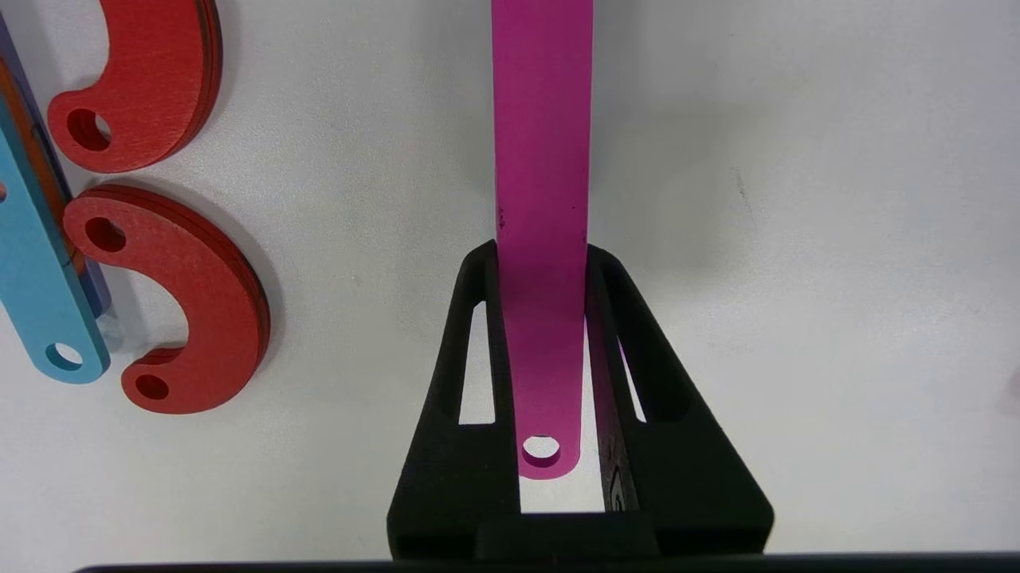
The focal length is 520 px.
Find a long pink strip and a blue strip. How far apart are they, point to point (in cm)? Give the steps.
Long pink strip: at (543, 119), depth ≈ 10.0 cm
Blue strip: at (36, 263), depth ≈ 13.1 cm
Difference across the image ≈ 13.1 cm
Depth difference = 13.1 − 10.0 = 3.1 cm
Total distance = √(difference across the image² + depth difference²) = √(13.1² + 3.1²) = 13.5 cm
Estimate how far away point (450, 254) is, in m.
0.140
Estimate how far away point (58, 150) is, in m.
0.129
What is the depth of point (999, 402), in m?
0.159
